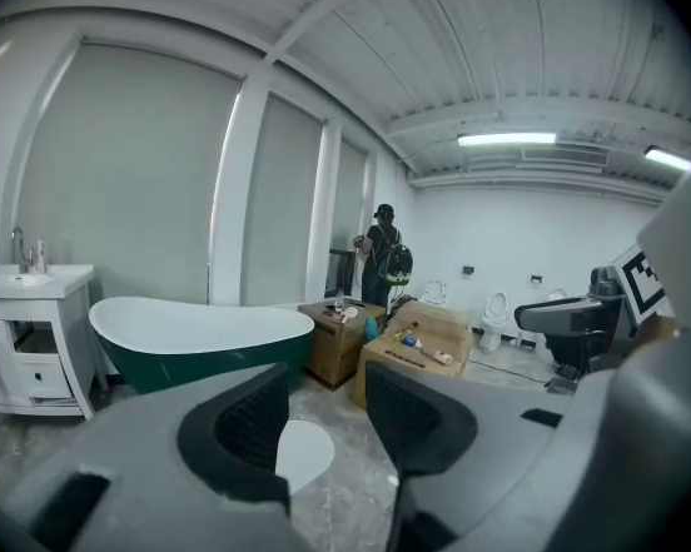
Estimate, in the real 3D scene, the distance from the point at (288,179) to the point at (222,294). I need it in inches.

I'd say 48.3 in.

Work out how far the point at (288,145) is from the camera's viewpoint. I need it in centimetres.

Somewhere near 157.2 cm.

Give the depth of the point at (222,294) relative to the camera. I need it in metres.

1.229 m from the camera.

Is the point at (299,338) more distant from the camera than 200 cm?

No

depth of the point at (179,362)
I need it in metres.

The point at (179,362) sits about 0.501 m away.

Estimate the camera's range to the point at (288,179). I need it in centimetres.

165.6 cm.

